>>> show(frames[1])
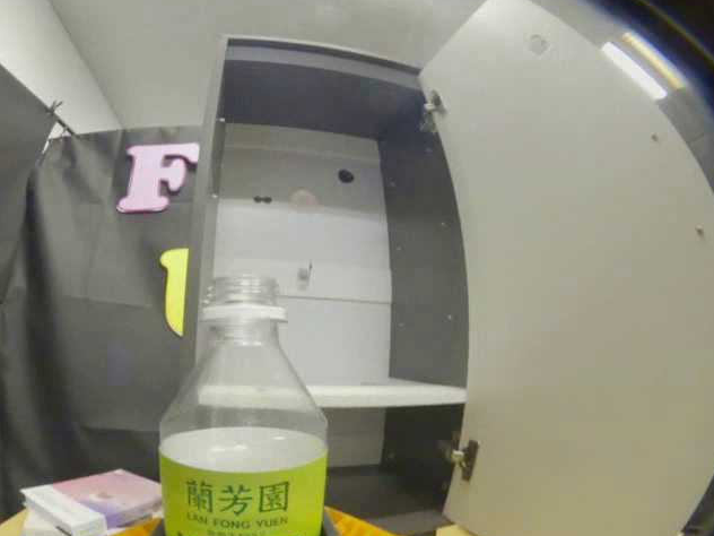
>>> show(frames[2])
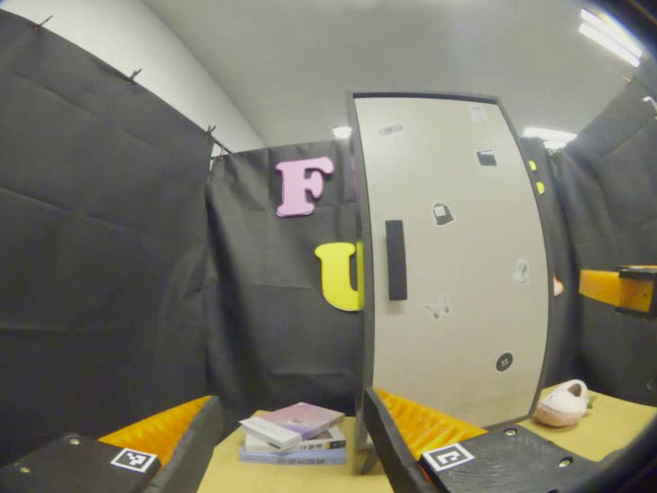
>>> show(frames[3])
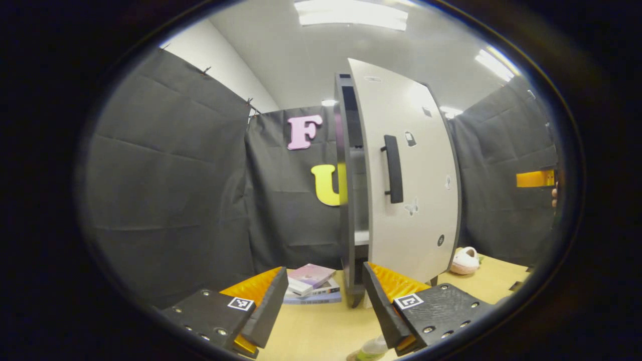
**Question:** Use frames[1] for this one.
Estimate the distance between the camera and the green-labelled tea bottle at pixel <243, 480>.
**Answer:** about 83 mm

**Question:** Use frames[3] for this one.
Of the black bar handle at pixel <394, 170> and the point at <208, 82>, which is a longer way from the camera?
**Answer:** the point at <208, 82>

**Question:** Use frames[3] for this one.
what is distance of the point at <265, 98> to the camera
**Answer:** about 2341 mm

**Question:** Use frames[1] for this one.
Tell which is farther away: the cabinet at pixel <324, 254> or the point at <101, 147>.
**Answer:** the point at <101, 147>

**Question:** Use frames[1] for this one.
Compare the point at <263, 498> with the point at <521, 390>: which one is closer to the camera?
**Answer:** the point at <263, 498>

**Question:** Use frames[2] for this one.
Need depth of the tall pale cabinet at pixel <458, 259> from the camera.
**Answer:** about 511 mm

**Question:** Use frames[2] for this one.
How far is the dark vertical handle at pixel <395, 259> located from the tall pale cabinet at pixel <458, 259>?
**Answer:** about 128 mm

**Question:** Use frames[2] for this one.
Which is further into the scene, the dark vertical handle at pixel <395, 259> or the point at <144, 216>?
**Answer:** the point at <144, 216>

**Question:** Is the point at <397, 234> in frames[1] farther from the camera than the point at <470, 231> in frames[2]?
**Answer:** yes

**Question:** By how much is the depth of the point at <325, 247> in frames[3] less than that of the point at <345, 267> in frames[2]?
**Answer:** 238 mm

